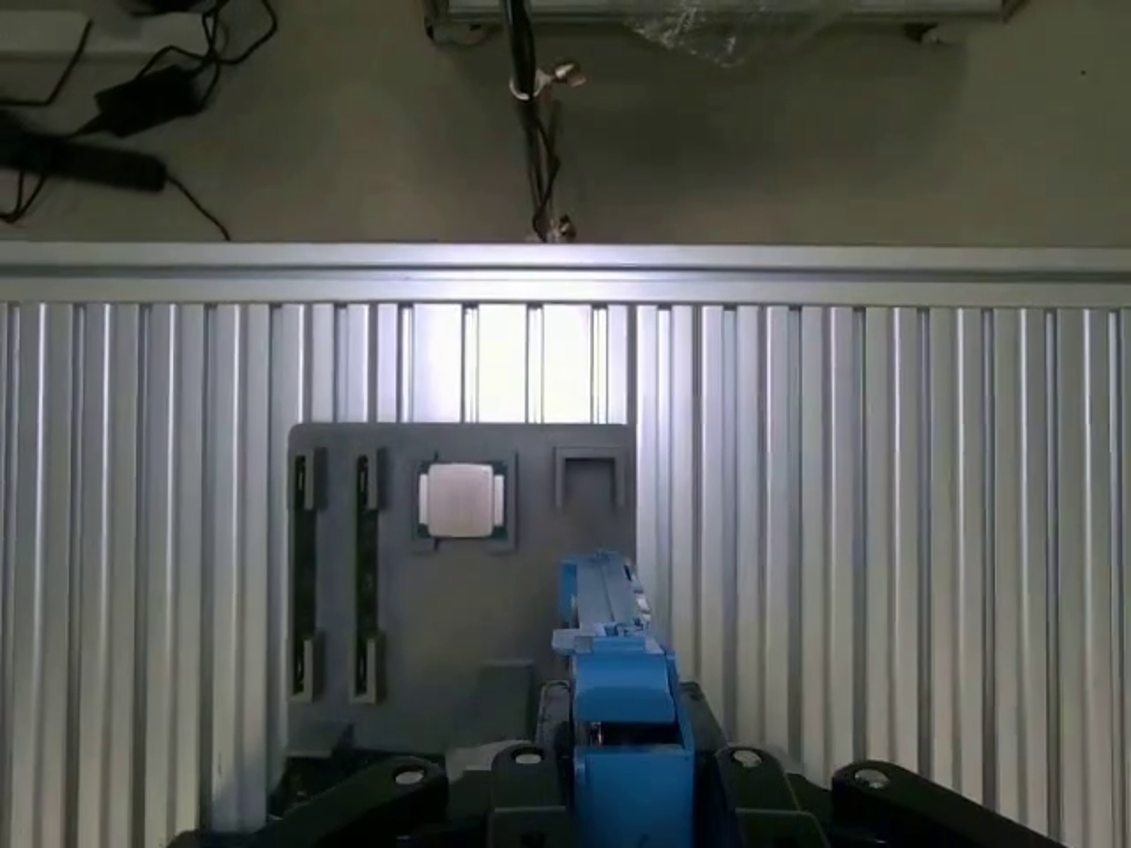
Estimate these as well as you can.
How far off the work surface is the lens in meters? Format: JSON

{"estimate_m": 0.421}

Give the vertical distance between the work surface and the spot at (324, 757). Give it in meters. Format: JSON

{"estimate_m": 0.042}

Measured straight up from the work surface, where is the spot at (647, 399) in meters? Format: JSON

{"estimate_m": 0.000}

